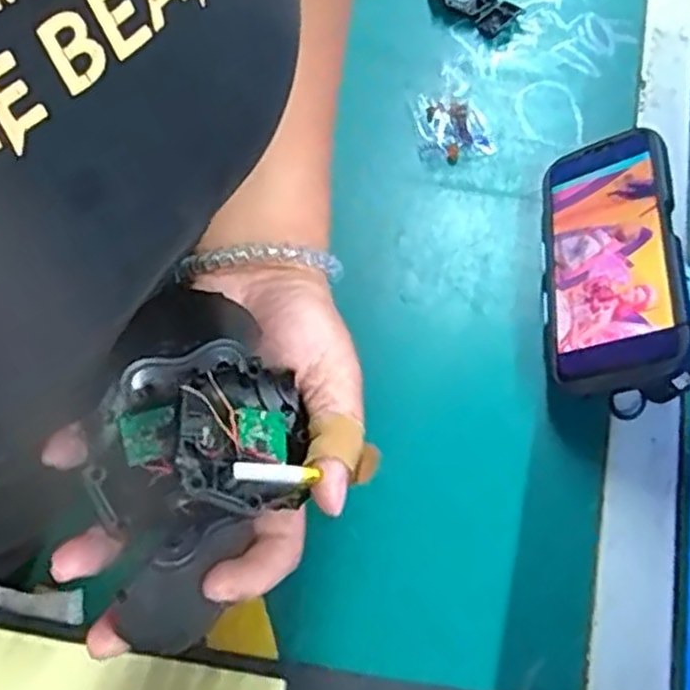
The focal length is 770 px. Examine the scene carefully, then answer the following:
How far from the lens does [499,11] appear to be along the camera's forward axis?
612mm

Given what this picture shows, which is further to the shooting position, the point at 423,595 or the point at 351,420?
the point at 423,595

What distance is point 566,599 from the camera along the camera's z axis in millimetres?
426

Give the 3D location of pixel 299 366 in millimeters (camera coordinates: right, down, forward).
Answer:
(-17, 6, 296)

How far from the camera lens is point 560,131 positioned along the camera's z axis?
561mm

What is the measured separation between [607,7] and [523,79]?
0.110 metres

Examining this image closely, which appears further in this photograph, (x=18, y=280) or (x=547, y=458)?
(x=547, y=458)

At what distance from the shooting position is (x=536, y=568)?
1.424 ft

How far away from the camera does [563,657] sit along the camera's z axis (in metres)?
0.414

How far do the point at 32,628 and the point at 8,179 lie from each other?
317 millimetres

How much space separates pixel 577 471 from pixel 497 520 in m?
0.054

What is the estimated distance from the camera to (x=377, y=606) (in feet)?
1.439

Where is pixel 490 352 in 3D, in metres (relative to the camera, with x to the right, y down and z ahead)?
(0.091, 0.002, 0.478)

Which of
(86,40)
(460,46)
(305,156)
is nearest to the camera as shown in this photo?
(86,40)

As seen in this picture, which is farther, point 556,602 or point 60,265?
point 556,602

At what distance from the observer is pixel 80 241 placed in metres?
0.203

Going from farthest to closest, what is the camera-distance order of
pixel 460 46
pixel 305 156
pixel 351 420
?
pixel 460 46 > pixel 305 156 > pixel 351 420

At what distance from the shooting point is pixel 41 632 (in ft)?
1.392

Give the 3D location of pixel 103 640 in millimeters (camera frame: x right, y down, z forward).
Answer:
(-81, 97, 284)

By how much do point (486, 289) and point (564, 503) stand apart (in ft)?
0.460

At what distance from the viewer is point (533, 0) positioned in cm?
62.3

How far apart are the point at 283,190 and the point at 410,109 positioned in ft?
0.979

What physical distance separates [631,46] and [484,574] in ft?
1.405
